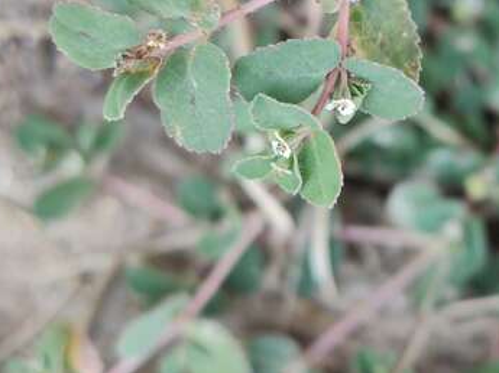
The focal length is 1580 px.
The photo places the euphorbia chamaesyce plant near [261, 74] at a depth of 11.8 centimeters.
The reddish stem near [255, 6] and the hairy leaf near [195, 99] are 0.8 centimeters apart.
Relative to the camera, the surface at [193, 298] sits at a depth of 15.8 centimeters.
